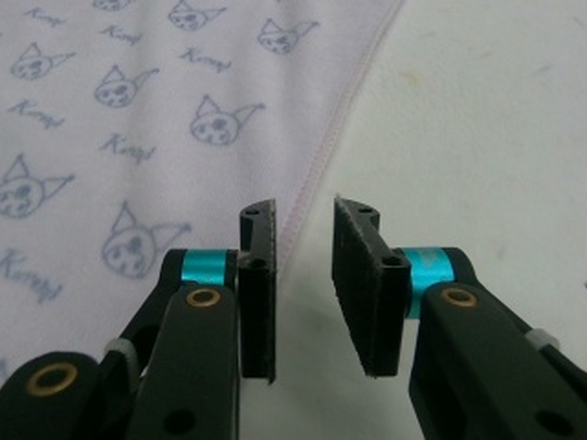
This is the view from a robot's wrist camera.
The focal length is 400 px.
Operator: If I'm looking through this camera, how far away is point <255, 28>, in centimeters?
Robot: about 19.4 centimeters
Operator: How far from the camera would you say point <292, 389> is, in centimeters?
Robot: about 10.4 centimeters
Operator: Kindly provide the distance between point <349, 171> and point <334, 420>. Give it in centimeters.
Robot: about 8.1 centimeters
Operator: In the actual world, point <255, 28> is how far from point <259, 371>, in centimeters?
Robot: about 17.1 centimeters
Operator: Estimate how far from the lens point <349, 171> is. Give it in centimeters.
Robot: about 14.4 centimeters
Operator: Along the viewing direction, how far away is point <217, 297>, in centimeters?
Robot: about 6.7 centimeters
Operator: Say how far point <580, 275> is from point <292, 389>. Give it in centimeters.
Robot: about 9.0 centimeters
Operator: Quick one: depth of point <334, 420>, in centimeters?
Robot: about 10.0 centimeters
